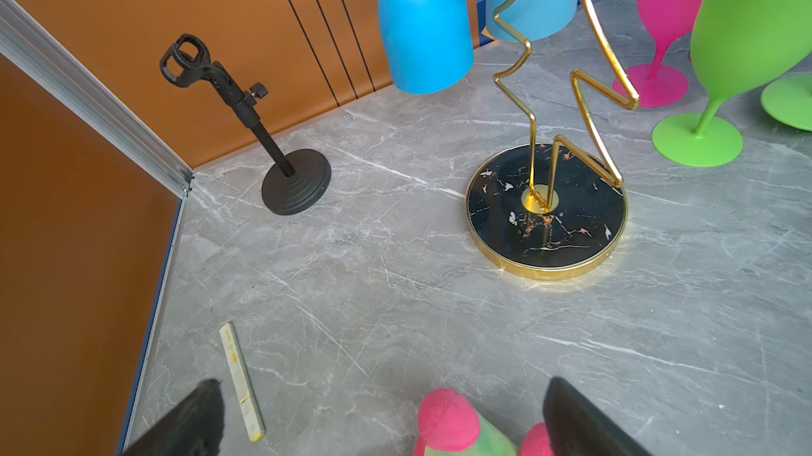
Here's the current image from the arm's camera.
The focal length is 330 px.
- gap between jaw tips and the black clamp stand near (296, 181) (mm)? Just the number.
= 418
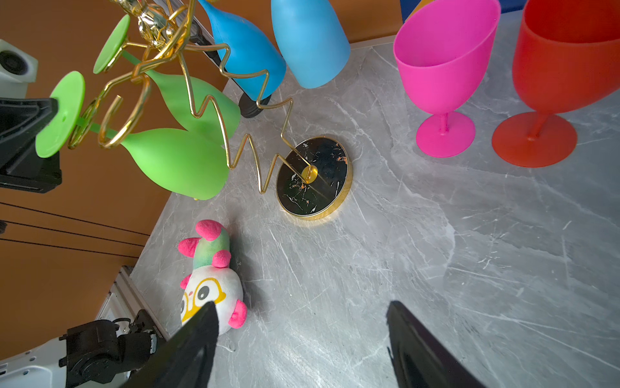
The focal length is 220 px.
- gap between jaw tips and the plush toy near (211, 283) (mm)? Just the number.
= 327
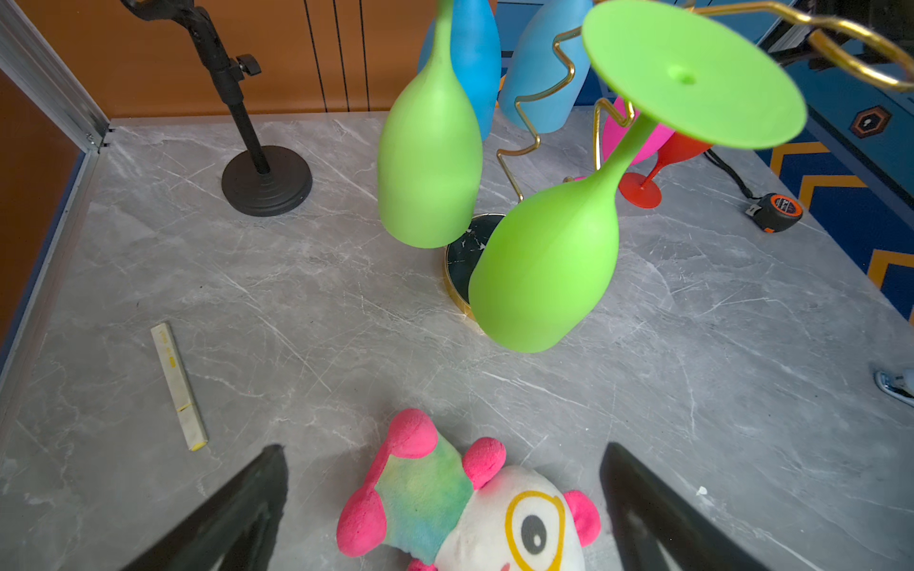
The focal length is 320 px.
- gap between jaw tips and the black clamp stand near (268, 179) (mm)? Just the number.
= 441
